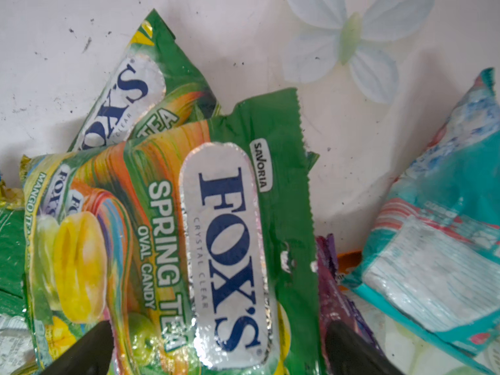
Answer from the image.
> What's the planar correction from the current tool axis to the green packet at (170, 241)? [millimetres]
left 24 mm; up 28 mm
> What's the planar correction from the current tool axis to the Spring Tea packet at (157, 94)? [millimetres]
left 37 mm; up 84 mm
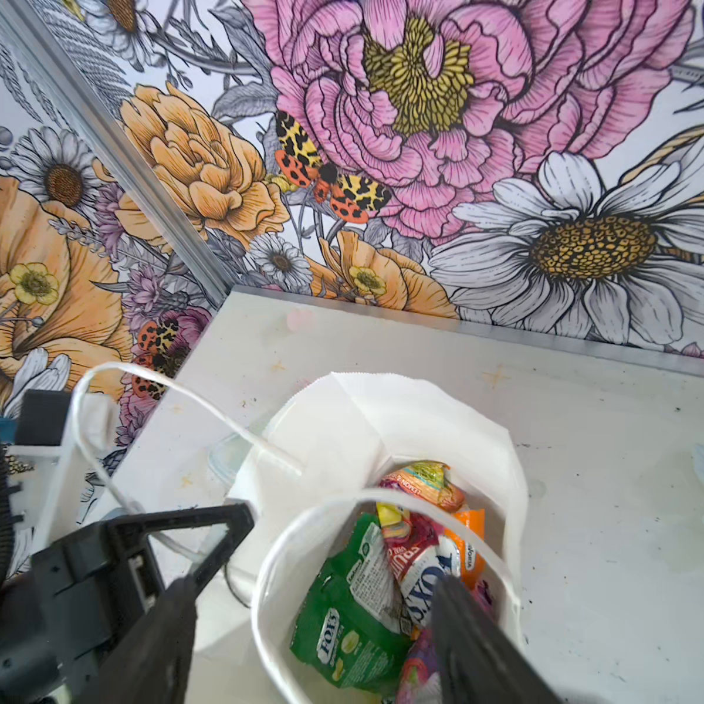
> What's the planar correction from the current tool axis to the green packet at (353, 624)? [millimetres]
right 30 mm; down 232 mm
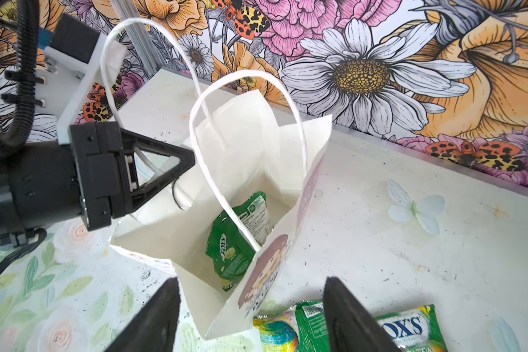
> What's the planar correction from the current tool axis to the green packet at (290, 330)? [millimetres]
right 55 mm; down 274 mm
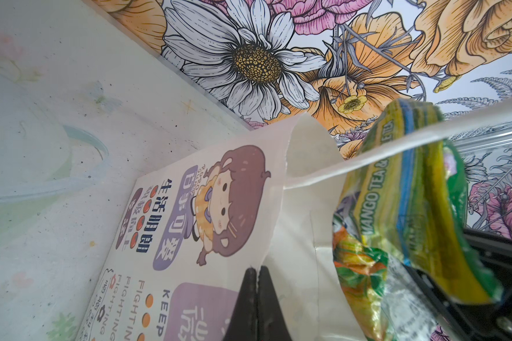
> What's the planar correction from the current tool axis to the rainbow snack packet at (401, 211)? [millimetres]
right 64 mm; up 33 mm
